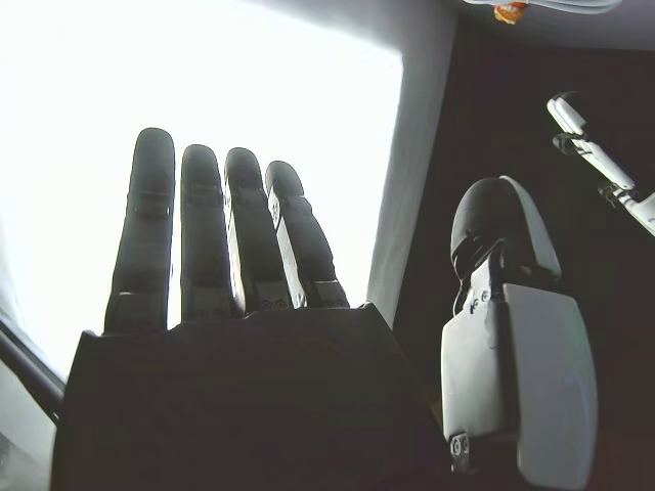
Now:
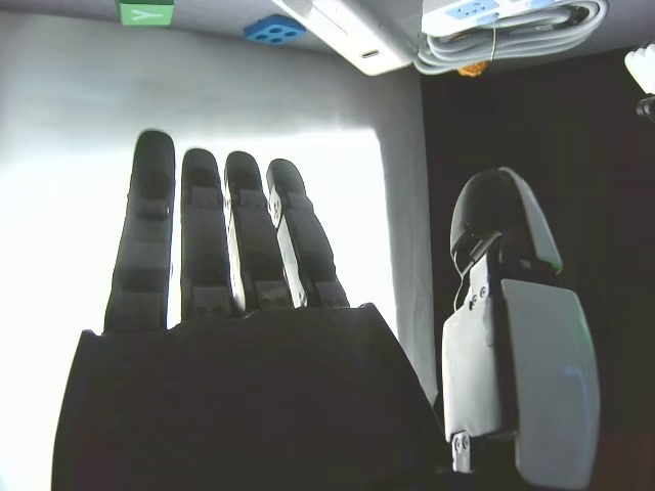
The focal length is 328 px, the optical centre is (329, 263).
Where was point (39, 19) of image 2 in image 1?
out of view
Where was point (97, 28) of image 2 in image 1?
out of view
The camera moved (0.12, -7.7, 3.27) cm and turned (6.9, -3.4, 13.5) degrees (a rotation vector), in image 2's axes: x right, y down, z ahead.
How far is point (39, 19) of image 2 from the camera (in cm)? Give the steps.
In image 1: out of view, so can't triangulate
Depth by eye ≈ 20.7 cm
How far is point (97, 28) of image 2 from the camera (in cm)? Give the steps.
In image 1: out of view, so can't triangulate
Depth by eye ≈ 23.0 cm
